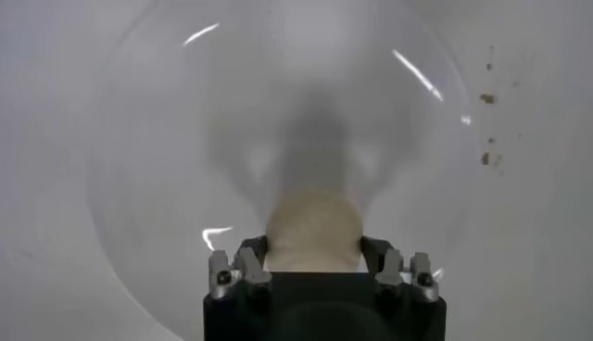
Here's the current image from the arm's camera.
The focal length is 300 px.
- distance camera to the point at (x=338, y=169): 10.4 inches
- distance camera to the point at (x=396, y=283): 5.9 inches
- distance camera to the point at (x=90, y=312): 9.9 inches
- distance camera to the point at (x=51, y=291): 9.8 inches
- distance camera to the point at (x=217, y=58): 9.4 inches
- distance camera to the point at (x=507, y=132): 11.0 inches
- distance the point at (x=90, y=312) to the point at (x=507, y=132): 15.7 inches
